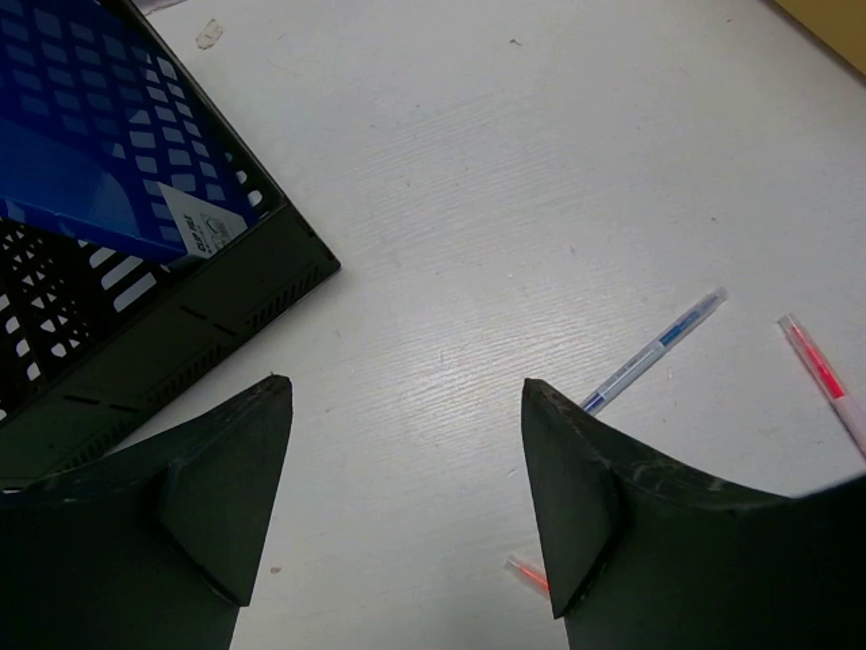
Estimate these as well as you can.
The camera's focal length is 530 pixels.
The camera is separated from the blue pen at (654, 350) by 32.3 cm.
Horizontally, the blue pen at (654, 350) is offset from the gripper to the right.
